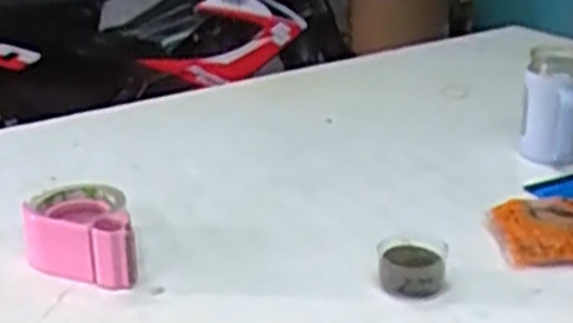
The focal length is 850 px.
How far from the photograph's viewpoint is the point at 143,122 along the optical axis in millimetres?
1194

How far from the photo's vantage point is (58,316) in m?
0.774

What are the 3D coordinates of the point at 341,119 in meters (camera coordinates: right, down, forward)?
(0.076, -0.058, 1.177)

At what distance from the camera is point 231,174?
40.03 inches

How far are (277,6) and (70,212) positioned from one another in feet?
4.037

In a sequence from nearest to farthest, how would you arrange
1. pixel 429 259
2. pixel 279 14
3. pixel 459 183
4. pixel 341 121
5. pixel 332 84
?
pixel 429 259, pixel 459 183, pixel 341 121, pixel 332 84, pixel 279 14

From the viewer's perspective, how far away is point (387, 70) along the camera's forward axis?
4.510ft

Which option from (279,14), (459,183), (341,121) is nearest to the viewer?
(459,183)

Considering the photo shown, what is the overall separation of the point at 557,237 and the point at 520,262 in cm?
4.2

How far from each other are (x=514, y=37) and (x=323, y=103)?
1.583 ft

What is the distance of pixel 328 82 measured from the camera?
1.326 m

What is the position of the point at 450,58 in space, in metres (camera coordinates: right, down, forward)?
(0.277, -0.174, 1.453)

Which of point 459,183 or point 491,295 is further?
point 459,183

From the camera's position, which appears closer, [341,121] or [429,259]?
[429,259]

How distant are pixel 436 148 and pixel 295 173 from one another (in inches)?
8.44

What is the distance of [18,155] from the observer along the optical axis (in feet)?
3.746

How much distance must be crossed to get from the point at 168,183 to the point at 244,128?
0.198 metres

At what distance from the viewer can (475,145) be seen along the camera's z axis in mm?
1145

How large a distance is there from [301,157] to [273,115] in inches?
6.53

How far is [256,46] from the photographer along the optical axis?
1.993 meters

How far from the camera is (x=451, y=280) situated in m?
0.797

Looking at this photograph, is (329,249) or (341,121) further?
(341,121)

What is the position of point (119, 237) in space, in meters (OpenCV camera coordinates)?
(-0.155, 0.070, 0.785)
